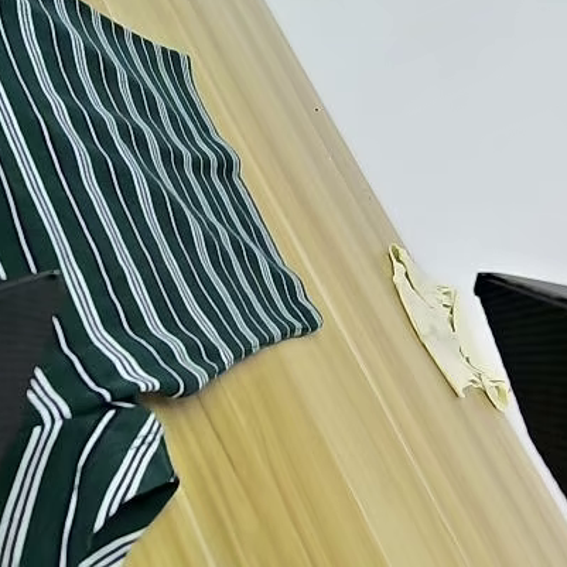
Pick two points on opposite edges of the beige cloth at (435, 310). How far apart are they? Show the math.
Real size ≈ 22.5 cm
Edge pixels: (399, 246), (479, 387)
Apparent size = sqrt((479 - 399)^2 + (387 - 246)^2) = 162 px
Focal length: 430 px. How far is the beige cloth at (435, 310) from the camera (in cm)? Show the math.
Distance = focal length * real size / apparent size = 430 * 22.5 / 162 = 59.7 cm
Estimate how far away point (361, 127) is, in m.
0.741
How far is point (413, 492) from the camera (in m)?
0.343
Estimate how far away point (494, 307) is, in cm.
8.5
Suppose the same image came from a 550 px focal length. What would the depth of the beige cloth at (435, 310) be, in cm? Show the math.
Distance = focal length * real size / apparent size = 550 * 22.5 / 162 = 76.4 cm
